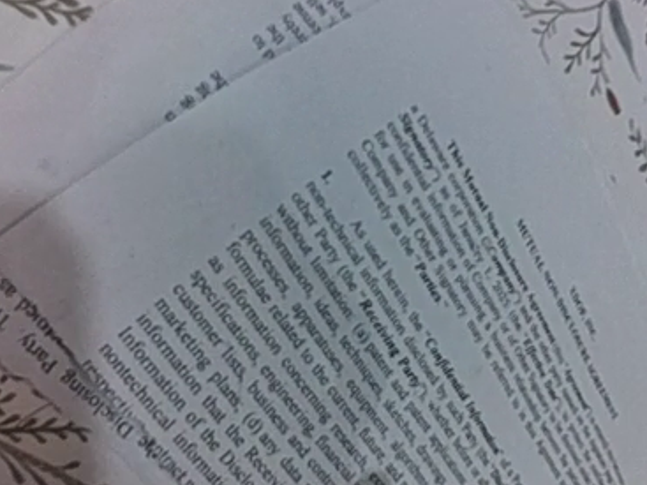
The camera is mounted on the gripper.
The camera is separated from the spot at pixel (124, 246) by 10.3 cm.
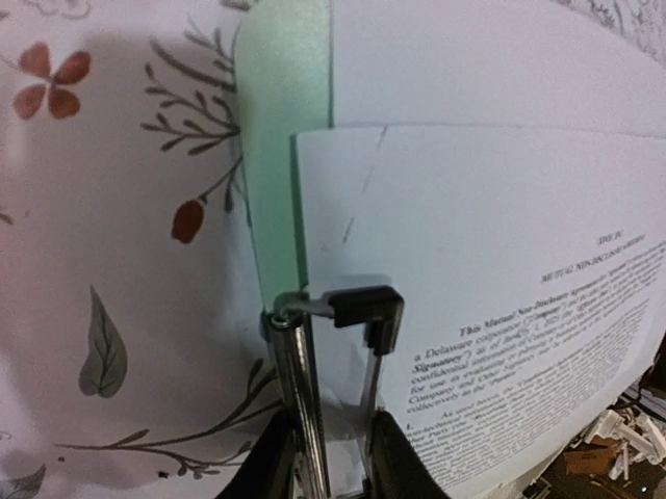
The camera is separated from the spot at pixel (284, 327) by 7.2 cm.
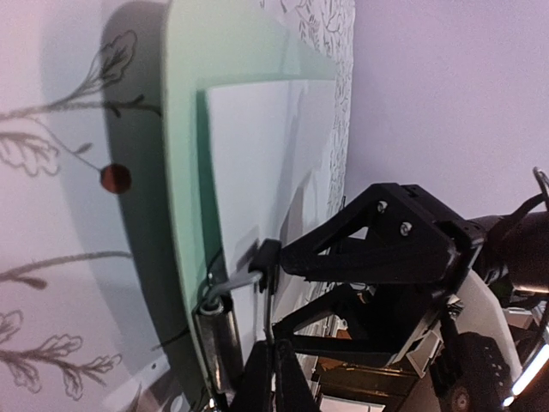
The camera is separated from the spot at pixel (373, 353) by 15.2 cm.
